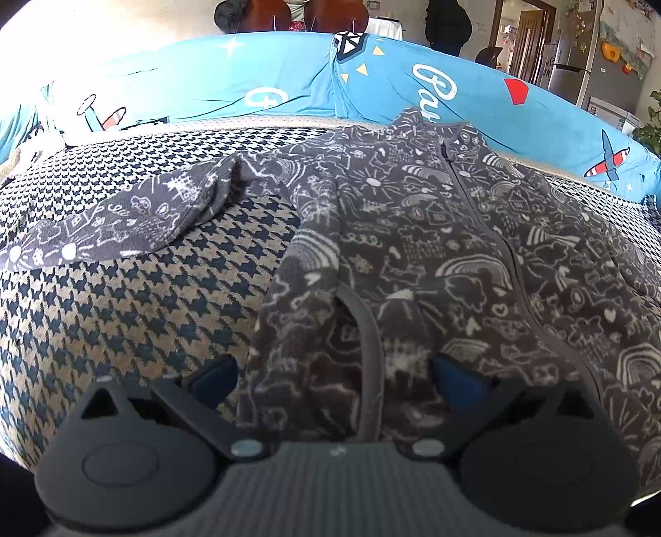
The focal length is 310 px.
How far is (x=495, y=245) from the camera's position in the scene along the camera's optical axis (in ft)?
0.79

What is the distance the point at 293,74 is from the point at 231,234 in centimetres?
34.7

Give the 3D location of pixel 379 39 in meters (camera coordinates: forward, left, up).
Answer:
(0.402, -0.072, 0.422)

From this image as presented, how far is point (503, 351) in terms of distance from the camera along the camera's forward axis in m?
0.17

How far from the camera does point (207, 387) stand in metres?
0.10

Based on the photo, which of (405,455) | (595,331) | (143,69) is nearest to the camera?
(405,455)

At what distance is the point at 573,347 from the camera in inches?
6.71

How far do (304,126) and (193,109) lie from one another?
0.21 m

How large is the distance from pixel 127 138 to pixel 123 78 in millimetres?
152

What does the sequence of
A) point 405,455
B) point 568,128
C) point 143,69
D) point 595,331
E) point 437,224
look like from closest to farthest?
point 405,455 → point 595,331 → point 437,224 → point 143,69 → point 568,128

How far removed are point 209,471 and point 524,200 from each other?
0.41 m

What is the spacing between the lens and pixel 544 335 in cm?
18.2

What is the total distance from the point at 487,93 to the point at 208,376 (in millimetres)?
591

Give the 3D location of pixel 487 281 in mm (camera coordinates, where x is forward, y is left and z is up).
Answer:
(203, -108, 2)

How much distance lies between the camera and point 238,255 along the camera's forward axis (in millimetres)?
233

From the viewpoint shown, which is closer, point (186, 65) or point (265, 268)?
point (265, 268)

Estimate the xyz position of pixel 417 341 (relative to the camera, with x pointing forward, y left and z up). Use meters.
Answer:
(0.160, -0.043, -0.030)

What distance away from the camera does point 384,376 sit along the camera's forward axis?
144 mm

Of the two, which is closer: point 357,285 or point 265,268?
point 357,285

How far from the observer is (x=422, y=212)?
0.895ft

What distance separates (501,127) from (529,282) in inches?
15.67

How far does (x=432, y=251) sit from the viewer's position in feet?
0.78

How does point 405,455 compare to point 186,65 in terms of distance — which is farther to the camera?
point 186,65
